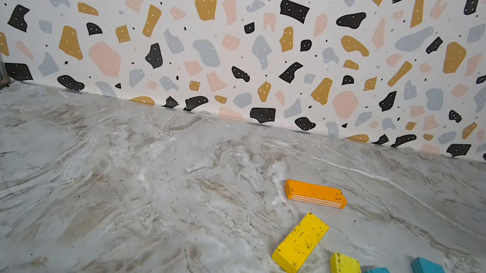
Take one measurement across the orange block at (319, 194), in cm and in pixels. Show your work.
Actual size ≈ 9.1 cm
Opposite edges: (284, 188), (345, 200)
Apparent size = √((345 - 284)² + (200 - 188)²) = 62 px
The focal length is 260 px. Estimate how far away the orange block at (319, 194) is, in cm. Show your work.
Distance from the camera = focal length × actual size / apparent size = 260 × 9.1 / 62 = 38.2 cm
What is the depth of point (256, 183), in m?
0.394
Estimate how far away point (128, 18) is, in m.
0.453
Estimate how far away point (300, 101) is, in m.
0.551
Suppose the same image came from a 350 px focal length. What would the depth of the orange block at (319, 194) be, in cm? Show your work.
Distance from the camera = focal length × actual size / apparent size = 350 × 9.1 / 62 = 51.4 cm
